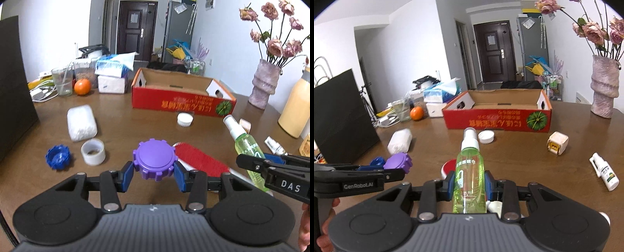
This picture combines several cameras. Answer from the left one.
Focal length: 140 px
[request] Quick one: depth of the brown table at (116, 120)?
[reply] It's roughly 37.1 cm from the lens.
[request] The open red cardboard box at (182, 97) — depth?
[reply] It's about 40.0 cm away.
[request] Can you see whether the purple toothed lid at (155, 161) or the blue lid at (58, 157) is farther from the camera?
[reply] The blue lid is the more distant one.
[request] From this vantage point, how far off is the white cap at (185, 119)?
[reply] 38.1 cm from the camera.
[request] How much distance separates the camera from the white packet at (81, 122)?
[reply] Depth: 29.4 cm.
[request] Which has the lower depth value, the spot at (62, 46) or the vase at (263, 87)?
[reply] The vase at (263, 87), it seems.
